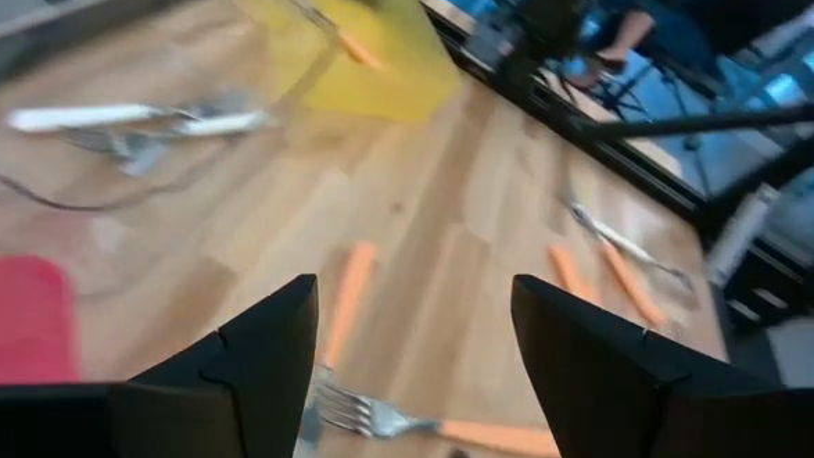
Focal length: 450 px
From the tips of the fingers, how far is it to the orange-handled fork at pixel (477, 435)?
25.2 cm

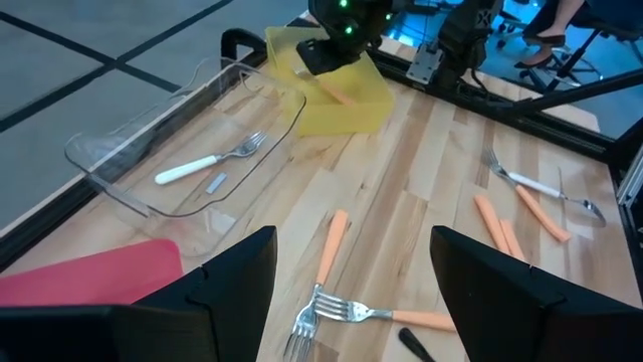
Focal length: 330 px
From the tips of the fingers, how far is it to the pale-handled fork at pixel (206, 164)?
40.4 cm

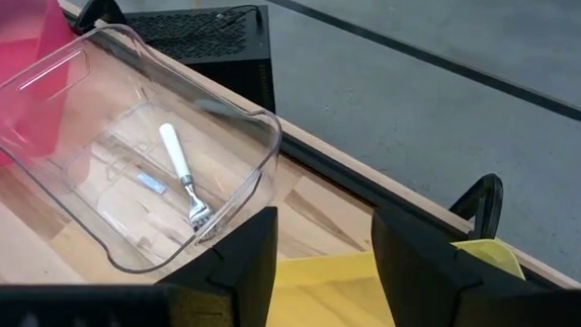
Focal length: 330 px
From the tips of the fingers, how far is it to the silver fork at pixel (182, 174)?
28.9 cm

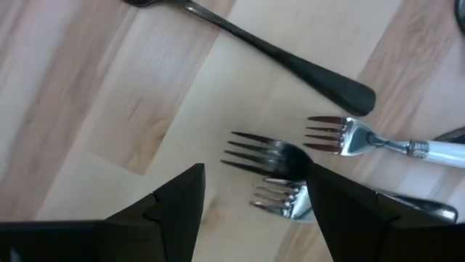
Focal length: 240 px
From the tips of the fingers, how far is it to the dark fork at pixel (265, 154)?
3.6 cm

